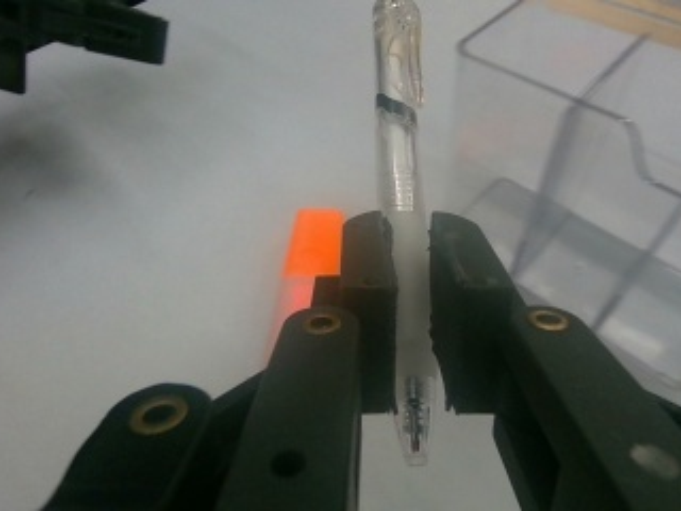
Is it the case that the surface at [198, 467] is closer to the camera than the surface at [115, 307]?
yes
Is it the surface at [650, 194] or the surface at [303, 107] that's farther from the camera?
the surface at [303, 107]
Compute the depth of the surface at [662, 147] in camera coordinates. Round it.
about 10 inches
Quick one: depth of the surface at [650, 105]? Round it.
about 11 inches
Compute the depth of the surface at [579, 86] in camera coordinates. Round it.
about 11 inches
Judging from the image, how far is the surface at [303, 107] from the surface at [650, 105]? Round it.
about 9 inches
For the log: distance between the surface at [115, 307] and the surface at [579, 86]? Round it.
about 12 inches
